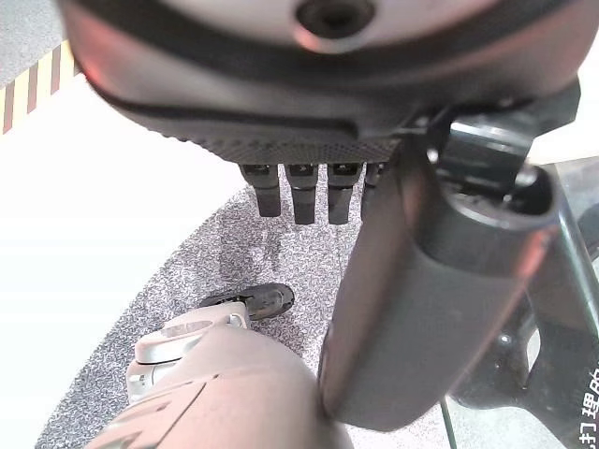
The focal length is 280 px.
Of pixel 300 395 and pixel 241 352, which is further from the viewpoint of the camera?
pixel 241 352

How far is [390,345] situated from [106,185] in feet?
2.095

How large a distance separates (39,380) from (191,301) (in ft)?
0.915

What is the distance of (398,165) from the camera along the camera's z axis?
0.190 ft

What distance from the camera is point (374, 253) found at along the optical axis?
6.1 centimetres

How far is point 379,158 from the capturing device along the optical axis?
8.4 centimetres

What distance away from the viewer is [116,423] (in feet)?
0.473

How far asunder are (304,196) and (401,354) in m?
0.124

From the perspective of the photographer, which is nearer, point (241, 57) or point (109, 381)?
point (241, 57)

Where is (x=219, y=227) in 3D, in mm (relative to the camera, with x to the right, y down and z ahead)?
(-191, -16, 570)

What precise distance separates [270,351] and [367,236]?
6.21 inches

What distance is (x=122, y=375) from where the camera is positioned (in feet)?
1.685

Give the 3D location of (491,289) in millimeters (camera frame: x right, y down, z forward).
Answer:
(32, 10, 52)

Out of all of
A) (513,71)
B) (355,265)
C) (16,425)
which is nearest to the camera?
(513,71)

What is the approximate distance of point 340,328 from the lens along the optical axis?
3.03 inches

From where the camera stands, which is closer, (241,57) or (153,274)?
(241,57)

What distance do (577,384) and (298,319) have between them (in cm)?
42.8

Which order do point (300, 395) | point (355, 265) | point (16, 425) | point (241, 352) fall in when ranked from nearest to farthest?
point (355, 265) < point (300, 395) < point (241, 352) < point (16, 425)

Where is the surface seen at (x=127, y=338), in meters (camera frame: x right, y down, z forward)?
(-0.342, 0.187, 0.521)

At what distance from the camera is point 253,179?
0.142 meters

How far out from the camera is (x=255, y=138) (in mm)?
68

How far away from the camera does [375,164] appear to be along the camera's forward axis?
13.3 cm

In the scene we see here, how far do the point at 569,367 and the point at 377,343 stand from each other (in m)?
0.433
